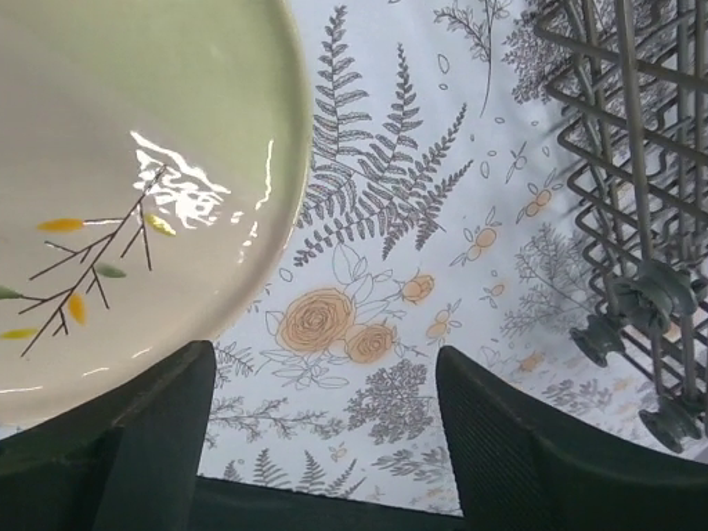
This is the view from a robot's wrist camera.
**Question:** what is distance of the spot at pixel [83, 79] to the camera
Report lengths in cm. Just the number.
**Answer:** 16.6

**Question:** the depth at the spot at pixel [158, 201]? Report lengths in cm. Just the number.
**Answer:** 19.7

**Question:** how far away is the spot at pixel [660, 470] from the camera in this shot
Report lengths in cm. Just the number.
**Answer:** 6.7

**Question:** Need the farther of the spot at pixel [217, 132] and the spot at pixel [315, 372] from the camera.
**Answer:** spot at pixel [315, 372]

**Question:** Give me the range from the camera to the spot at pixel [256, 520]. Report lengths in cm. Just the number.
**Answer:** 34.0

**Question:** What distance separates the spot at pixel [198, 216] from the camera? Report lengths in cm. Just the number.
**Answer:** 20.8

